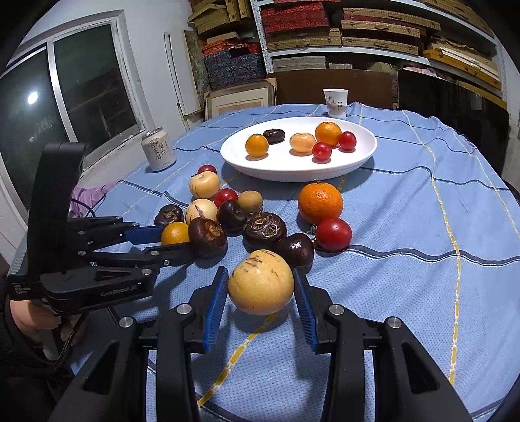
(1) Tell me the width of the pale yellow striped melon in the real world.
A. 38 millimeters
B. 21 millimeters
Solution: A
(2) Camera-to-pale yellow striped melon range?
A. 196 millimeters
B. 102 millimeters
C. 53 millimeters
Solution: B
